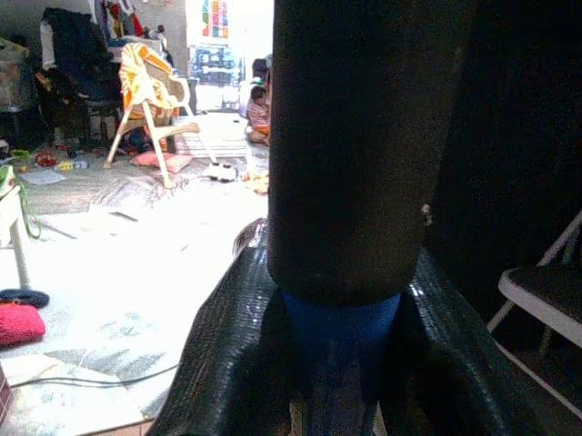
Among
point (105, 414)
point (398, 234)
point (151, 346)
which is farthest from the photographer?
point (151, 346)

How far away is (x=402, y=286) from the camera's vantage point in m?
0.061

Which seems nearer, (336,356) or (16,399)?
(336,356)

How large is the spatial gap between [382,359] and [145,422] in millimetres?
1089

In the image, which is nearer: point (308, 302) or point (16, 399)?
point (308, 302)

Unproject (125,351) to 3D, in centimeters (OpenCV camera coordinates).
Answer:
(-51.8, 43.5, 115.2)

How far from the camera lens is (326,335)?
0.204 ft

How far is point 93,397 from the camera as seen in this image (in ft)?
3.283

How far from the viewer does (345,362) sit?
6.5cm

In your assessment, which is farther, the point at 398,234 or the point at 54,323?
the point at 54,323

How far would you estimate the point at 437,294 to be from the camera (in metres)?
0.063

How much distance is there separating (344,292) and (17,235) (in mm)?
1504

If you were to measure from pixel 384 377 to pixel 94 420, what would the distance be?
3.716ft

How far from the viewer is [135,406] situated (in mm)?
983

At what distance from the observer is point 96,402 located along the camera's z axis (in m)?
0.985

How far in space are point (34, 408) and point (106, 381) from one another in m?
0.168

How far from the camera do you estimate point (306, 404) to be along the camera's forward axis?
7.2 centimetres

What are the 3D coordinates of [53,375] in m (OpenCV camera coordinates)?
(-0.680, 0.467, 1.054)

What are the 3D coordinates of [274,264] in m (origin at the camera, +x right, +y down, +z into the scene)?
(-0.003, 0.009, 0.062)

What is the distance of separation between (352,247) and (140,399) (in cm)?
115.4

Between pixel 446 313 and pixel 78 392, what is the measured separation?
4.014ft

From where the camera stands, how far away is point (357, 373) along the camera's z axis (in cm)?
6.6

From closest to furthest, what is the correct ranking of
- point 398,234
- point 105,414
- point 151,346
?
point 398,234
point 105,414
point 151,346
